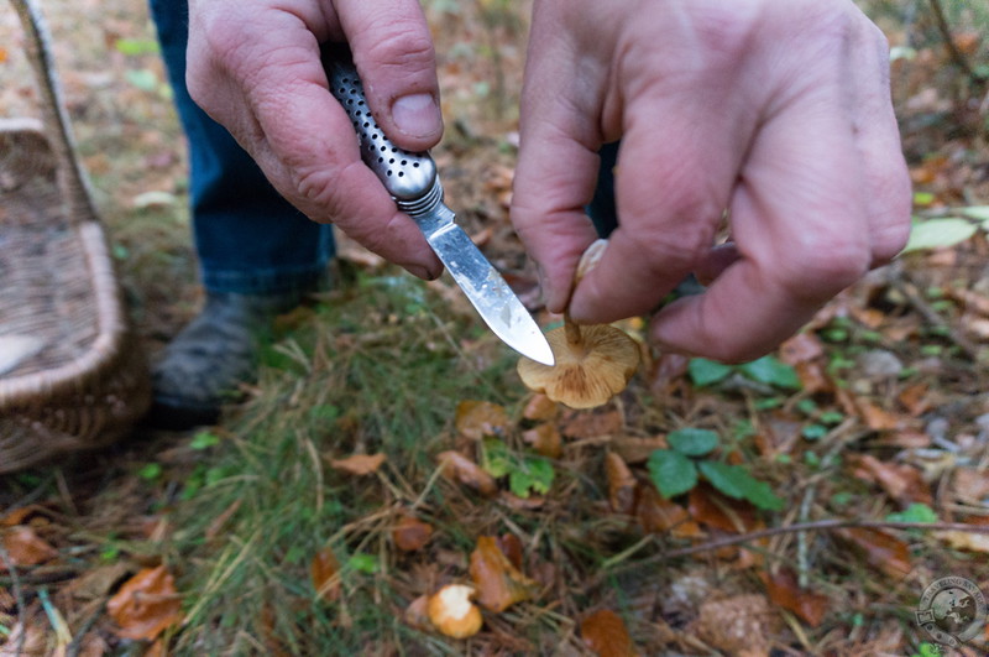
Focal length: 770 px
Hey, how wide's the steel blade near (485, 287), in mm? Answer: about 11 mm
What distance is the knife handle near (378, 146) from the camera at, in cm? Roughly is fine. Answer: about 22 cm
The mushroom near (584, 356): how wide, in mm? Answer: about 34 mm
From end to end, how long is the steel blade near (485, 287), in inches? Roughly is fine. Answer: about 2 in
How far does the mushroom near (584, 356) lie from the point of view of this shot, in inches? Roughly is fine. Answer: about 9 in
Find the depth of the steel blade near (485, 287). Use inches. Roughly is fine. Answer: about 9 in
